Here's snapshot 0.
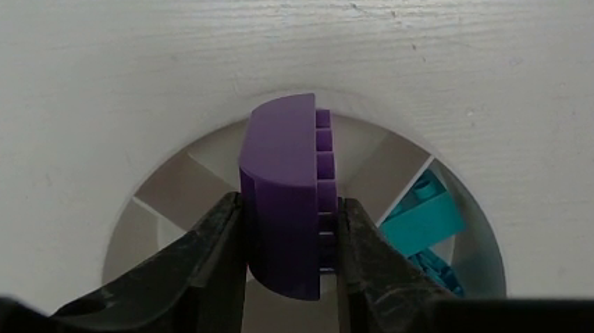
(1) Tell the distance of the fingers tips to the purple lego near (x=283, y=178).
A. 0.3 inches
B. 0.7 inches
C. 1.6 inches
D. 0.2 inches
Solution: B
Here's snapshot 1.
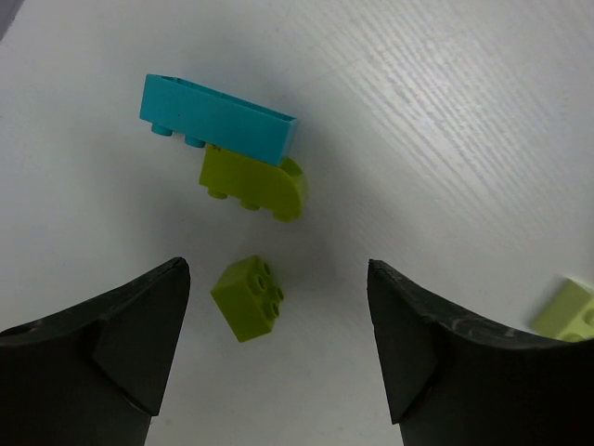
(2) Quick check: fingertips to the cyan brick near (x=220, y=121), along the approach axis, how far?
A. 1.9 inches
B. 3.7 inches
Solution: A
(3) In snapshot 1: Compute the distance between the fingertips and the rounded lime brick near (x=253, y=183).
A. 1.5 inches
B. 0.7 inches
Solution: A
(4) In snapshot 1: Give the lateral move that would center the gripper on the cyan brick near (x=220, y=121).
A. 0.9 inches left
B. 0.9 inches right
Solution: A
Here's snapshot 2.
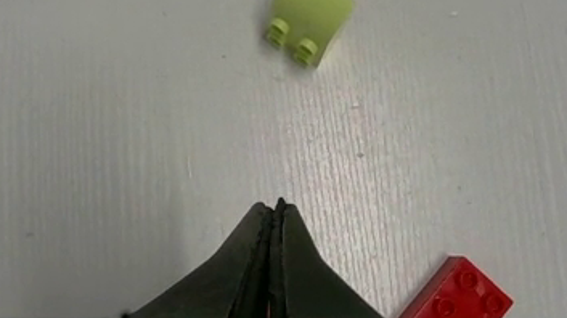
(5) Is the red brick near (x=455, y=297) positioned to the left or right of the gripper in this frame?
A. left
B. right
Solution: B
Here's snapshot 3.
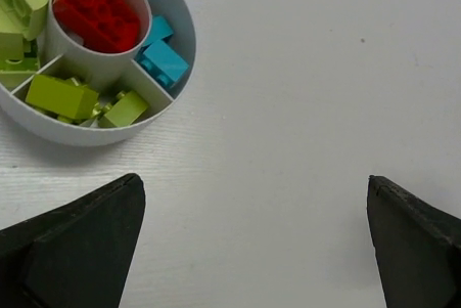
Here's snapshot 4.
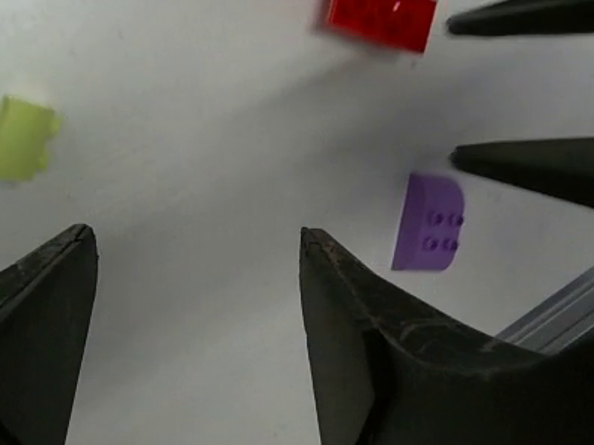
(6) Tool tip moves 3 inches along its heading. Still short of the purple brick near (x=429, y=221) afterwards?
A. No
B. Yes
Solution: B
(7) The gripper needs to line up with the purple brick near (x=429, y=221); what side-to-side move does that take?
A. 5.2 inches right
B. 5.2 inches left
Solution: A
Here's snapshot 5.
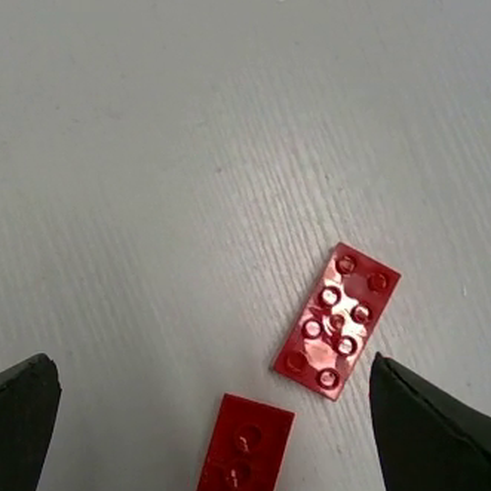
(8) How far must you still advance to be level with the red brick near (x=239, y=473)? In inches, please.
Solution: 0.8 inches.
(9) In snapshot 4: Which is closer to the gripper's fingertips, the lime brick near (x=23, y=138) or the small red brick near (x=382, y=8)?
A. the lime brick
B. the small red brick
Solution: A
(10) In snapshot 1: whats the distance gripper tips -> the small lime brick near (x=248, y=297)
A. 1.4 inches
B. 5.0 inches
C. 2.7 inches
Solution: A
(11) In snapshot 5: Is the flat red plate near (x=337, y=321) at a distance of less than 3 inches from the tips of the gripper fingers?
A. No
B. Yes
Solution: A
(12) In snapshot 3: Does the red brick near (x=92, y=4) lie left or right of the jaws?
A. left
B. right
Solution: A
